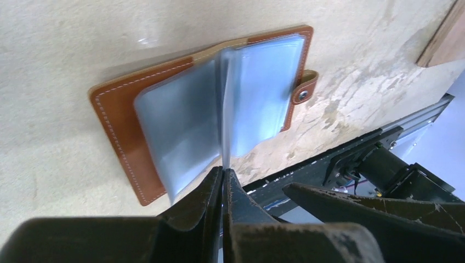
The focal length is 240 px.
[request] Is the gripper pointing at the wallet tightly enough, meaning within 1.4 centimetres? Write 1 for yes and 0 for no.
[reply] 0
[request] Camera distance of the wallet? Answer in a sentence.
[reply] Measured from the camera, the wallet is 16.5 centimetres away.
